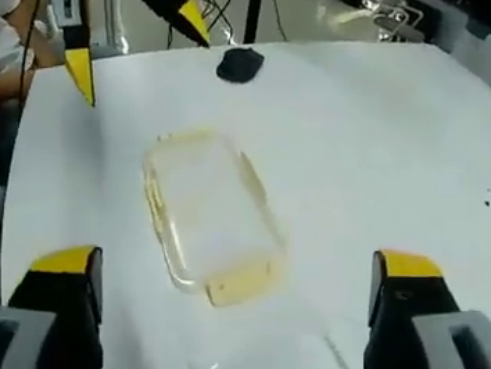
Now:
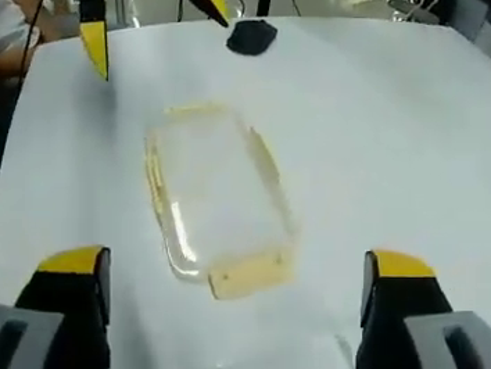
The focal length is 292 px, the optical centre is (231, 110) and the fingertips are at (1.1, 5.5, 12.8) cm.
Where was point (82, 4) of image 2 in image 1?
[66, 32]
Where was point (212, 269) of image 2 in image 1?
[210, 280]
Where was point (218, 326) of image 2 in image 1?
[215, 331]
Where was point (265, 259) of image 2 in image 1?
[256, 269]
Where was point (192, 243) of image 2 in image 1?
[189, 257]
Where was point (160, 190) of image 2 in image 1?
[159, 210]
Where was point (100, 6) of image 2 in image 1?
[84, 33]
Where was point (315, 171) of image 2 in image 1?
[301, 190]
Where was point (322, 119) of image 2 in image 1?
[308, 142]
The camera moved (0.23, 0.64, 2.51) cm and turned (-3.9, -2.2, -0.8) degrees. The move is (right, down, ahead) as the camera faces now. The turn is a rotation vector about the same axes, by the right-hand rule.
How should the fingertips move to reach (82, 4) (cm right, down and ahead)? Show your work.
Same point in image 1: (66, 32)
Lens distortion: too large to triangulate
Estimated depth ≈ 21.1 cm
Right of the camera ≈ -12.5 cm
Down from the camera ≈ -8.9 cm
From the fingertips = (right, down, depth) − fingertips = (-12.5, -8.9, 21.1) − (1.1, 5.5, 12.8) = (-13.6, -14.4, 8.3) cm
Between the fingers? no
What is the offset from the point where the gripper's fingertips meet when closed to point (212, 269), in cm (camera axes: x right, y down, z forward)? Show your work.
Same point in image 1: (210, 280)
Lens distortion: too large to triangulate
Estimated depth ≈ 19.5 cm
Right of the camera ≈ -1.4 cm
Down from the camera ≈ 11.9 cm
From the fingertips = (right, down, depth) − fingertips = (-1.4, 11.9, 19.5) − (1.1, 5.5, 12.8) = (-2.5, 6.4, 6.7) cm
Between the fingers? no
